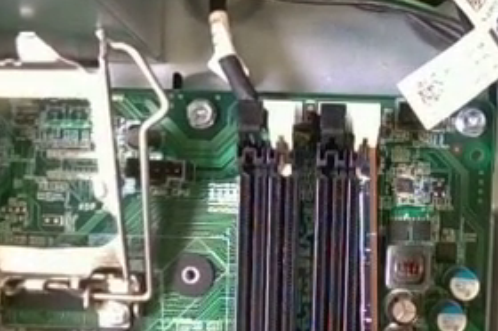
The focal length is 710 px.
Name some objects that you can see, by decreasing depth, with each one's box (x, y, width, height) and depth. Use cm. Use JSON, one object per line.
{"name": "cylindrical capacitor", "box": [446, 267, 34, 37], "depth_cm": 18.2}
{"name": "cylindrical capacitor", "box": [386, 292, 32, 32], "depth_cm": 18.0}

